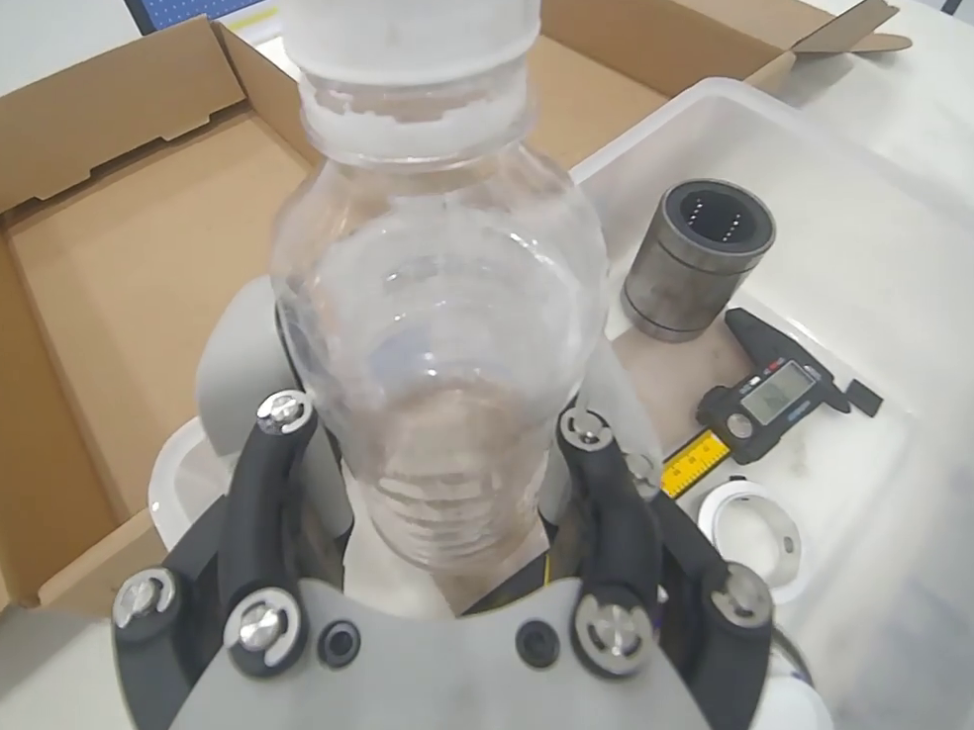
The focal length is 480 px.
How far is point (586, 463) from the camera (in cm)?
8.7
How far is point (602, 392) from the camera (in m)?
0.11
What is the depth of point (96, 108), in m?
0.32
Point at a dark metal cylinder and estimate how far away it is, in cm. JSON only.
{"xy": [698, 258], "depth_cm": 20.5}
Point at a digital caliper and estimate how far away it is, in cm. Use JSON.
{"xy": [772, 407], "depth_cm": 21.7}
